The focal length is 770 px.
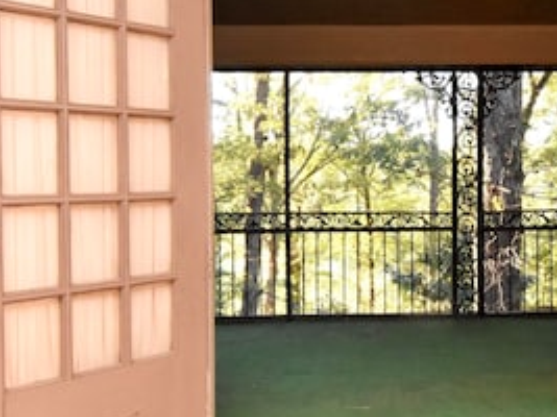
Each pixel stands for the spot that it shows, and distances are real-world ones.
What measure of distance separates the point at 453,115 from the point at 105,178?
4508 millimetres

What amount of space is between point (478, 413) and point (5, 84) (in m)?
2.42

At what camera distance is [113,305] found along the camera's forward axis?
2675 millimetres

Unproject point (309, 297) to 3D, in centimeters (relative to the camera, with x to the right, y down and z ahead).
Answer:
(30, 80, 696)

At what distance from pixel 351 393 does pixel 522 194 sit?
3545 millimetres

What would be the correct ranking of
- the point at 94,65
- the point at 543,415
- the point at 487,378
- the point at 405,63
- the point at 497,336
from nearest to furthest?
the point at 94,65 → the point at 543,415 → the point at 487,378 → the point at 497,336 → the point at 405,63

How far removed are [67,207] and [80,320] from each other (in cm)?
37

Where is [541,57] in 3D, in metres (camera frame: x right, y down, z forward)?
(2.18, -1.26, 6.20)

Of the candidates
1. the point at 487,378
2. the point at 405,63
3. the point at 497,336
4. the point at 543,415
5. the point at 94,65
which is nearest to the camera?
the point at 94,65

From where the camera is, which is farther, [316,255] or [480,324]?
[316,255]

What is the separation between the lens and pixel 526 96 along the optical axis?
273 inches

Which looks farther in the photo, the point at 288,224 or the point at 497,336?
the point at 288,224

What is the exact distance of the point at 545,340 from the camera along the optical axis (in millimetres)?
5039

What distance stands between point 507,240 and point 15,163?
16.7 ft

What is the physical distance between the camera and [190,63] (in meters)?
2.80

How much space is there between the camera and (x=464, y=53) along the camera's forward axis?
20.6 feet

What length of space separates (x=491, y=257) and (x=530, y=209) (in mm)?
577

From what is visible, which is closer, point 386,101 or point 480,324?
point 480,324

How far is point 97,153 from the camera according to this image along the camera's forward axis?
2612 millimetres

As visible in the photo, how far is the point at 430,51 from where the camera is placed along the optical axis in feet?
20.7

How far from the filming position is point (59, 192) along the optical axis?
2514mm

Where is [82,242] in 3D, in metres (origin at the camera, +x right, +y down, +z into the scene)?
(-0.63, 0.11, 2.59)

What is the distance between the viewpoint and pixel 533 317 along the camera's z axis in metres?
5.88
